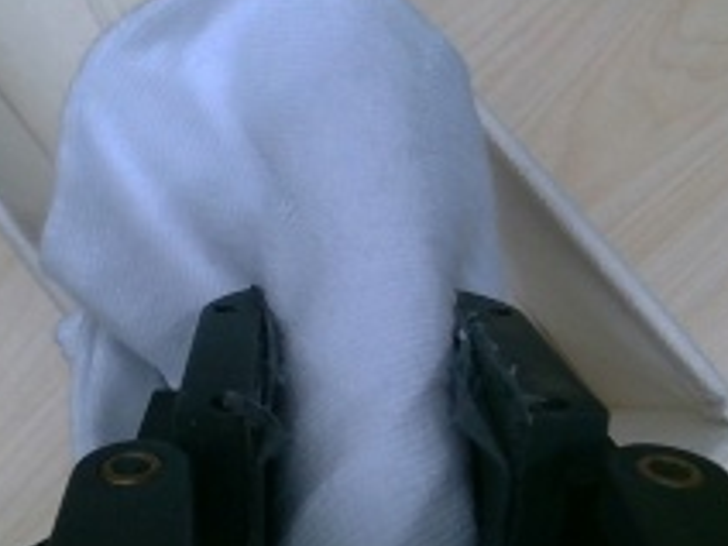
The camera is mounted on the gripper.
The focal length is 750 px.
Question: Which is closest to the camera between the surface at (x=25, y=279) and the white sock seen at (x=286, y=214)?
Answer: white sock seen at (x=286, y=214)

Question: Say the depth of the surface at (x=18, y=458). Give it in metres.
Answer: 0.264

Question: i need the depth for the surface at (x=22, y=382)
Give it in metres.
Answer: 0.269

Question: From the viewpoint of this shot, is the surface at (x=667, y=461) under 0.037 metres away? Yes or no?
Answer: No.

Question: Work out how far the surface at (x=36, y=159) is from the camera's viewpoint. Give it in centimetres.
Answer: 26.3

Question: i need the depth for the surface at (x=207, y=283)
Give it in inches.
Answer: 4.7

